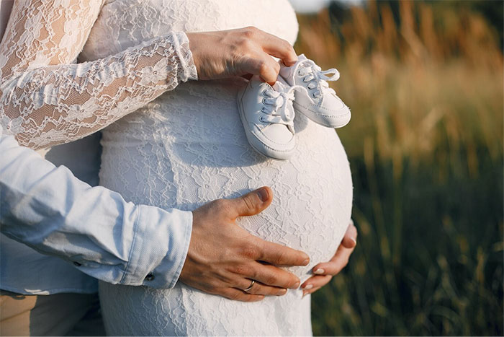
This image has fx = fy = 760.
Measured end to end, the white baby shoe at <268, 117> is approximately 0.109 meters.
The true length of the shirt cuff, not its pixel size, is 0.098 meters.
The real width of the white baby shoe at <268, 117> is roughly 0.065 meters.
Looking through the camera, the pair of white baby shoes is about 0.972 meters away.
